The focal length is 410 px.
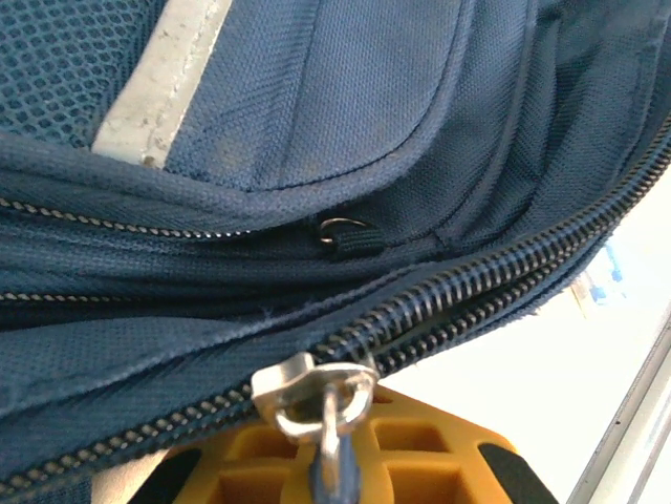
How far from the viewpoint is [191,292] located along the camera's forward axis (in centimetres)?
10.2

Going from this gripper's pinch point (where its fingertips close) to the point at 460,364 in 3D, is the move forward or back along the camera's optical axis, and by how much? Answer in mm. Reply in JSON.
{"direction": "forward", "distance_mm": 93}

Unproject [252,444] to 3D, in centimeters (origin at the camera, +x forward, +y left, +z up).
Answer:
(7.0, 1.4, -3.3)

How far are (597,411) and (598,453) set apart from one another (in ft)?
0.07

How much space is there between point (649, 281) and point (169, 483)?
1.018ft

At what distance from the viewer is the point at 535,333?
21.1 centimetres

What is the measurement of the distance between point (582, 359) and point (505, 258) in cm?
18.6

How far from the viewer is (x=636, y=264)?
0.26 m

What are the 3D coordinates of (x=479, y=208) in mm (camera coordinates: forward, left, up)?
(121, -44, 13)

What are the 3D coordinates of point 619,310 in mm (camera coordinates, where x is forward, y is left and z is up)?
(242, -171, -35)

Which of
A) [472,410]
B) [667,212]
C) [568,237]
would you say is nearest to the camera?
[568,237]

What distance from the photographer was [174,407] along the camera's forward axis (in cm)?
6.6

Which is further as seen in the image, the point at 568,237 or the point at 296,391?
the point at 568,237

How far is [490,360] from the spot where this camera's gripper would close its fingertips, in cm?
12.6

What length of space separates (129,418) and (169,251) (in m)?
0.04

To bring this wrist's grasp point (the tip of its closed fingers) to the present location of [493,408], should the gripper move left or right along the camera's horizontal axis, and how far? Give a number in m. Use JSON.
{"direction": "right", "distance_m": 0.073}

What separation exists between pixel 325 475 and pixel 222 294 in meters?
0.06

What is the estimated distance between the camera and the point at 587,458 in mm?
212

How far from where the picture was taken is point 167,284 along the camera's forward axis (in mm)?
99

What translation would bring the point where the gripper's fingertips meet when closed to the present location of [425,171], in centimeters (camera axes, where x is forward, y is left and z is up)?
(2.9, -2.6, 5.8)

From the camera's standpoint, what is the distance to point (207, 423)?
0.218ft

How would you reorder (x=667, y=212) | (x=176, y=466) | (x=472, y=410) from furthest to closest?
(x=667, y=212) > (x=472, y=410) > (x=176, y=466)

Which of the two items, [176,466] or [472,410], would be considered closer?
[176,466]

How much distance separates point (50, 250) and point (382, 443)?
3.13 inches

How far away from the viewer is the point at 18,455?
0.06m

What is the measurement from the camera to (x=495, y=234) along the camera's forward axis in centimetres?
11.6

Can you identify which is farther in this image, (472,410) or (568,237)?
(472,410)
